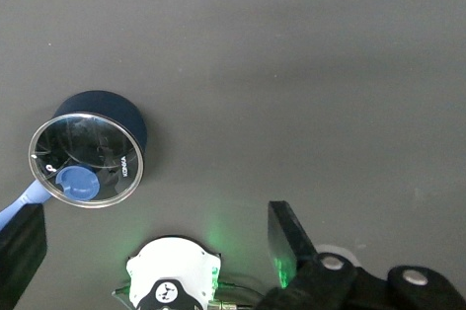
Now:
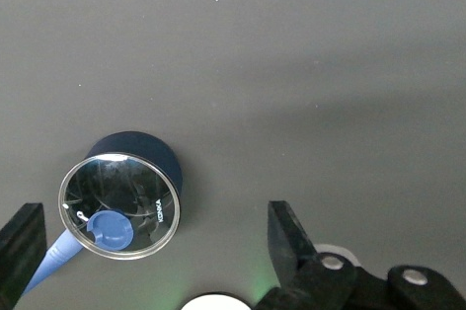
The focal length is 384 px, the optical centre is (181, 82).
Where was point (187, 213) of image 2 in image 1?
[150, 167]
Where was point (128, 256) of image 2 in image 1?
[94, 204]
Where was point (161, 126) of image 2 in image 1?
[129, 87]
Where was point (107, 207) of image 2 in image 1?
[75, 160]
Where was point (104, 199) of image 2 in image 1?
[72, 153]
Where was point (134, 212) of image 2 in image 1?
[100, 165]
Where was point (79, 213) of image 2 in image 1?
[48, 166]
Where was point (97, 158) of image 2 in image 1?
[66, 117]
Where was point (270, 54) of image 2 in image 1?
[235, 25]
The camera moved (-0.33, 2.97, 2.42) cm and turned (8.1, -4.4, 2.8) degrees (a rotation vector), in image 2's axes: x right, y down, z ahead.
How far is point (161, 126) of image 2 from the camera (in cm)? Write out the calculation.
Match in image 1: (129, 87)
Lens distortion: small
Corrected for the turn = (129, 87) rotated by (-8.1, 4.4, -2.8) degrees = (160, 143)
Disparity in y = 143 - 126 = 17 px
Pixels from centre = 143 - 82 = 61 px
Depth = (focal length × move down - pixels from centre × move ahead) / disparity = (384 × 2.97 - 61 × 2.42) / 17 = (1140.48 - 147.62) / 17 = 992.86 / 17 = 58.4 cm
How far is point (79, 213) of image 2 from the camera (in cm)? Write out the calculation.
Match in image 1: (48, 166)
Lens distortion: small
Corrected for the turn = (48, 166) rotated by (-8.1, 4.4, -2.8) degrees = (81, 228)
Disparity in y = 228 - 213 = 15 px
Pixels from centre = 228 - 82 = 146 px
Depth = (focal length × move down - pixels from centre × move ahead) / disparity = (384 × 2.97 - 146 × 2.42) / 15 = (1140.48 - 353.32) / 15 = 787.16 / 15 = 52.5 cm
